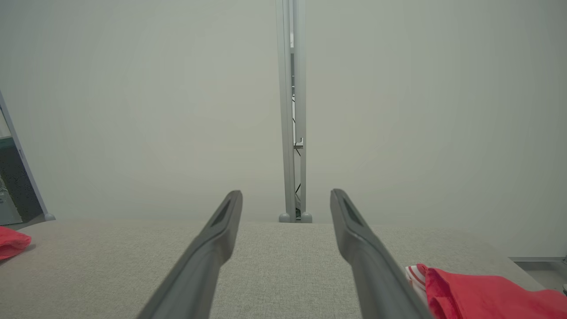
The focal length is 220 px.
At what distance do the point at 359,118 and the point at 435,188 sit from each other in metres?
0.33

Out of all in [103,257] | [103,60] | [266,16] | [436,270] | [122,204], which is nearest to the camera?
[436,270]

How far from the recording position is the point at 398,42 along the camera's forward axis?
56.9 centimetres

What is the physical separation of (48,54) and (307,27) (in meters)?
0.81

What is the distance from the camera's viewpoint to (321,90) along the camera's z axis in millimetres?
629

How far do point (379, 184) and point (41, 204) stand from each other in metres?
1.29

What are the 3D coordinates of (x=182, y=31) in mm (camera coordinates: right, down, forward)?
(-281, -411, 604)

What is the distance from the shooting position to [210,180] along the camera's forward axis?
0.74 m

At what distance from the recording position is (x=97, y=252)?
1.225 ft

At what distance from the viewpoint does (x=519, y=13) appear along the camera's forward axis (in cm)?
50.9

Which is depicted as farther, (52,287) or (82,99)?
(82,99)

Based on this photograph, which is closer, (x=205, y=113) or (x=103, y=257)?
(x=103, y=257)

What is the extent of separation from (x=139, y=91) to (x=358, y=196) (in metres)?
0.77

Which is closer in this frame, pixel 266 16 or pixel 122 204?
pixel 266 16

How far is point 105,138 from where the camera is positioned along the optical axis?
2.375ft

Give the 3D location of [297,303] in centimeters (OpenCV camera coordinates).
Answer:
(1.8, 15.2, 26.1)

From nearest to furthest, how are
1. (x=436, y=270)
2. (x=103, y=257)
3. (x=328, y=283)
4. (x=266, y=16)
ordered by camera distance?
(x=436, y=270) → (x=328, y=283) → (x=103, y=257) → (x=266, y=16)

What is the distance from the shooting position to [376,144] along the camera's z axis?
65.9 centimetres

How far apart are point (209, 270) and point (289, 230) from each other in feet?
1.23

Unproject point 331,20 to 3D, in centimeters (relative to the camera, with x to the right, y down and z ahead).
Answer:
(12.8, -41.7, 57.1)

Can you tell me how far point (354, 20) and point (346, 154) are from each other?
0.36 m

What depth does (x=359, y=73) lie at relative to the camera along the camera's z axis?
1.981 feet

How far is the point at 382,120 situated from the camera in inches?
25.01
